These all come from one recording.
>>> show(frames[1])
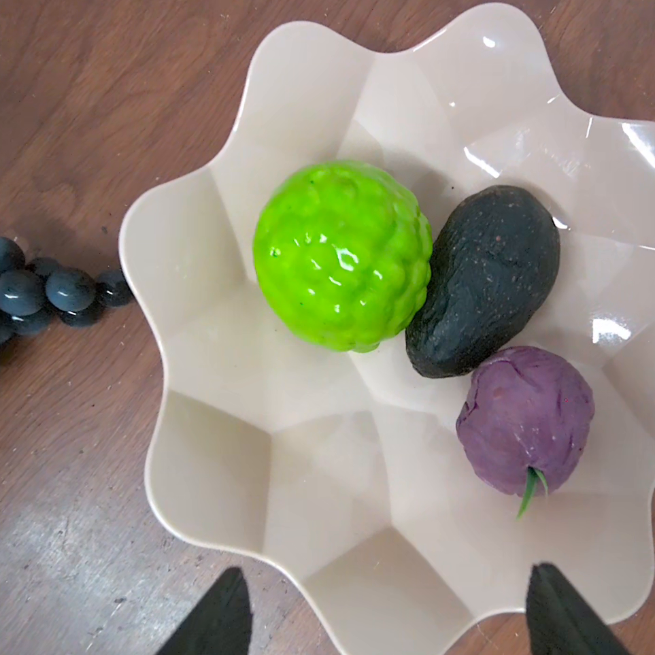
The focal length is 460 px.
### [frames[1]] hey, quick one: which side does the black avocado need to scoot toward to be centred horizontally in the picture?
left

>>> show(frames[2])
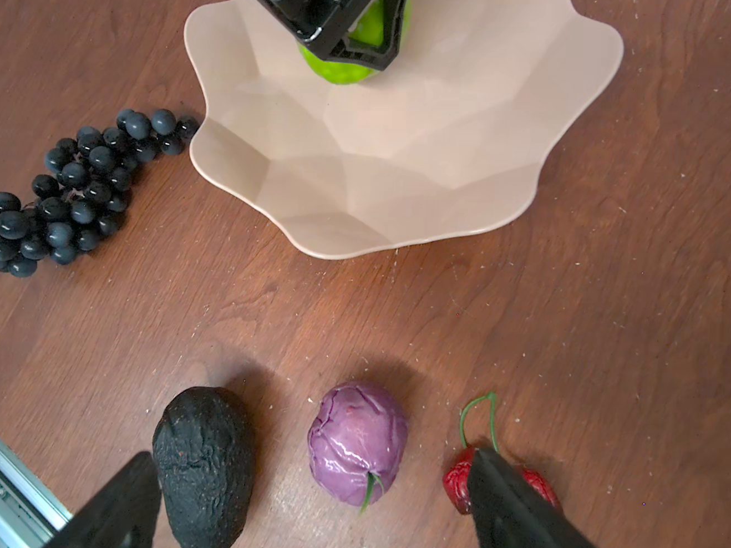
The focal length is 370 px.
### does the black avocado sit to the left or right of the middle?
left

